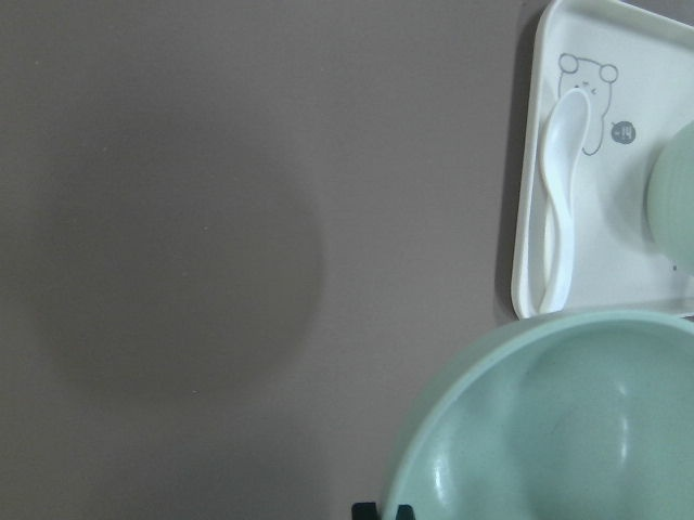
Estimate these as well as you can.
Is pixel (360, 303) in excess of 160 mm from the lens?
Yes.

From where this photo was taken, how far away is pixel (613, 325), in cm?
17.9 cm.

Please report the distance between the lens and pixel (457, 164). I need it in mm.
301 mm.

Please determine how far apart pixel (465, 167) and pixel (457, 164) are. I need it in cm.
0.7 cm.

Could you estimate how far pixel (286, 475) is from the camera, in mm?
277 mm.

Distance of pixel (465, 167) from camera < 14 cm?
No.

